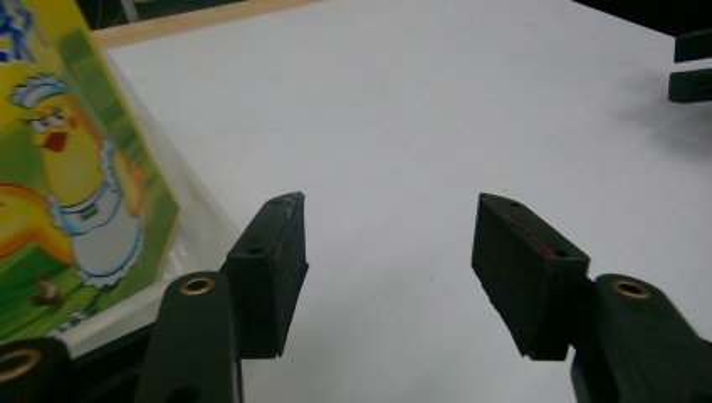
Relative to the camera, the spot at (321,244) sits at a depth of 203mm.
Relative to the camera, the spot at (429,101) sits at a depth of 301mm.
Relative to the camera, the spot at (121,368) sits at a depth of 64mm.
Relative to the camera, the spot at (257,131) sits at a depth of 262mm.
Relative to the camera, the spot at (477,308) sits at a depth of 183mm.
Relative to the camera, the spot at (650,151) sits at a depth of 274mm.
